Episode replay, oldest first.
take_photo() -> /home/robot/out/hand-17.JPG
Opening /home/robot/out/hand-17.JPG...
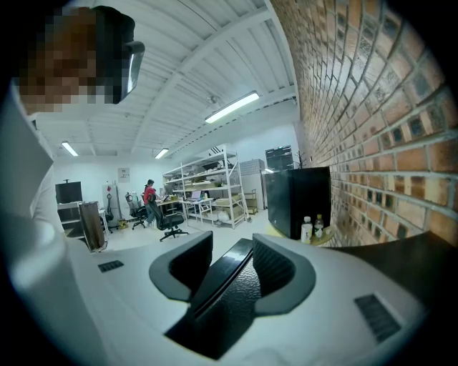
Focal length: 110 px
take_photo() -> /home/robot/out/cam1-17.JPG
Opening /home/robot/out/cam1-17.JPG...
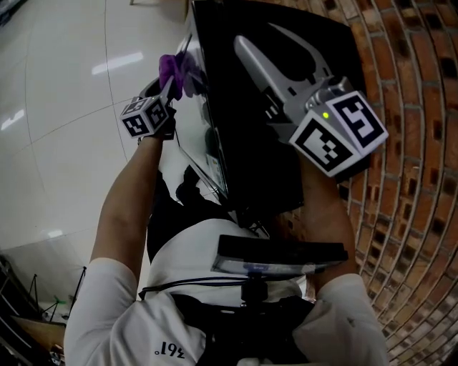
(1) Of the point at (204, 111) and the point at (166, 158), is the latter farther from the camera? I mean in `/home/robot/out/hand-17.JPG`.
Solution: yes
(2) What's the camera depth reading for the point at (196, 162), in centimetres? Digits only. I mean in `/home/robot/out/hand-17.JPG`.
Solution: 311
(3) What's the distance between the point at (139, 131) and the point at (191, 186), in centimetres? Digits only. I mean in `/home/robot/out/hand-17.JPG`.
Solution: 227
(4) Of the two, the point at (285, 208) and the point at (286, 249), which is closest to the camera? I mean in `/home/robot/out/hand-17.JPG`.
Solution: point at (286, 249)
